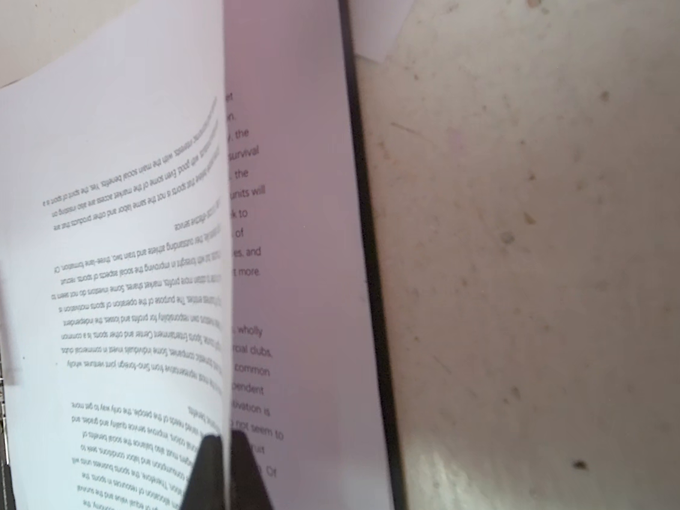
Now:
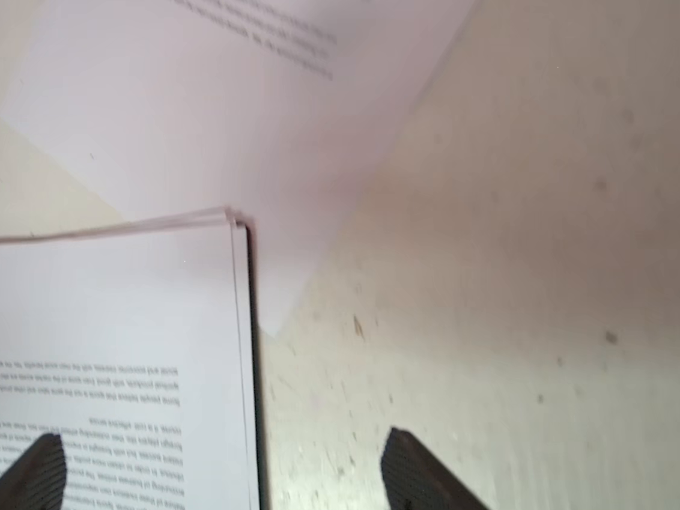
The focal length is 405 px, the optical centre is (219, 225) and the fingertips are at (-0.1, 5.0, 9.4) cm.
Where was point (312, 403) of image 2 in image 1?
[450, 146]
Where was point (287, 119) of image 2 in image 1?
out of view
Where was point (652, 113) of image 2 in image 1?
out of view
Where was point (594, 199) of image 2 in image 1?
out of view
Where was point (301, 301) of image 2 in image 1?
out of view
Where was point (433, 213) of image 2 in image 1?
out of view
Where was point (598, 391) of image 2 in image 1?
out of view
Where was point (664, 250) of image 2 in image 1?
out of view
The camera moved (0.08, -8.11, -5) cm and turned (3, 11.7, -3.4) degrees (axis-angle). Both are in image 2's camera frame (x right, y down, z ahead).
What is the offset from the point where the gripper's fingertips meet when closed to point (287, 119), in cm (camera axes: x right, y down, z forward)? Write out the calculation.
In image 1: out of view, so can't triangulate
Depth by eye: about 17.8 cm
Right of the camera: about 3.0 cm
Down from the camera: about -4.4 cm
Offset = (right, down, depth) - fingertips = (3.0, -4.4, 17.8) - (-0.1, 5.0, 9.4) = (3.1, -9.4, 8.4) cm
Is that point where the fingertips would close? no
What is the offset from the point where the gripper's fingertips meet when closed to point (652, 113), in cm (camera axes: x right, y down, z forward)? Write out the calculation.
In image 1: out of view, so can't triangulate
Depth by eye: about 13.0 cm
Right of the camera: about 14.0 cm
Down from the camera: about -3.4 cm
Offset = (right, down, depth) - fingertips = (14.0, -3.4, 13.0) - (-0.1, 5.0, 9.4) = (14.1, -8.4, 3.6) cm
Is that point where the fingertips would close? no
